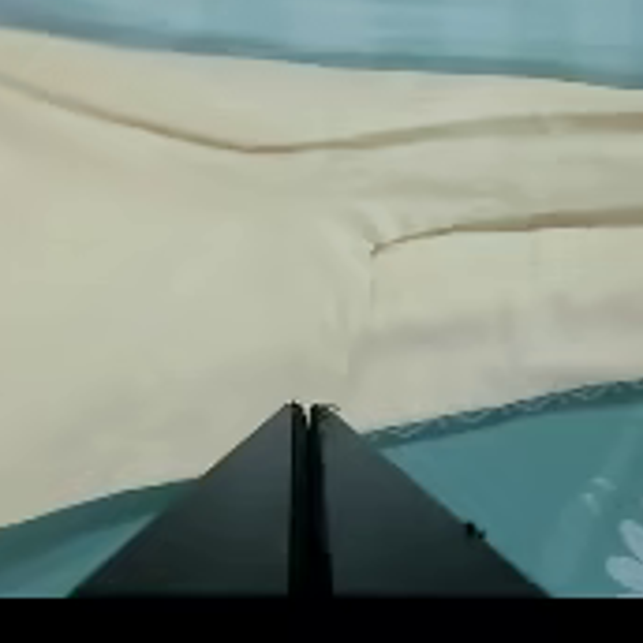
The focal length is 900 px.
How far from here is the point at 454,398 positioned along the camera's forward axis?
0.403 meters

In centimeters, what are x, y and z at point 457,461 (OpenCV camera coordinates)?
(6.1, 6.3, 40.4)

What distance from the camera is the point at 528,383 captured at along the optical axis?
0.421m

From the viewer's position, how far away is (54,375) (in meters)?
0.330

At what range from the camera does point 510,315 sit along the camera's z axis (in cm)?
41.8

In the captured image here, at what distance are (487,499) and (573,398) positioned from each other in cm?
6.7

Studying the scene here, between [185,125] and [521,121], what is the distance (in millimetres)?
165

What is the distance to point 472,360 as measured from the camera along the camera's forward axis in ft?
1.339

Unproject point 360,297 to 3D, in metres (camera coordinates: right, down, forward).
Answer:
(0.017, -0.010, 0.385)

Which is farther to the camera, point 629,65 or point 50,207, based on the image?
point 629,65

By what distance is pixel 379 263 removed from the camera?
0.389m

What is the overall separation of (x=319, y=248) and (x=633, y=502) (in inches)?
8.17

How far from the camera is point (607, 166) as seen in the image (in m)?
0.444

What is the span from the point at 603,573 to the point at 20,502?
0.274 m

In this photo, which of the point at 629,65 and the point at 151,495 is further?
the point at 629,65

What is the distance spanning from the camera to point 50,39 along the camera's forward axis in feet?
1.087

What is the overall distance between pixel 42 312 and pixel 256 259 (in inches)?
3.40

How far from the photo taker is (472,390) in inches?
16.05

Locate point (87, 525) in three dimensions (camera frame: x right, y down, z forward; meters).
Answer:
(-0.086, 0.075, 0.334)

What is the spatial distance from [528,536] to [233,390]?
160 millimetres
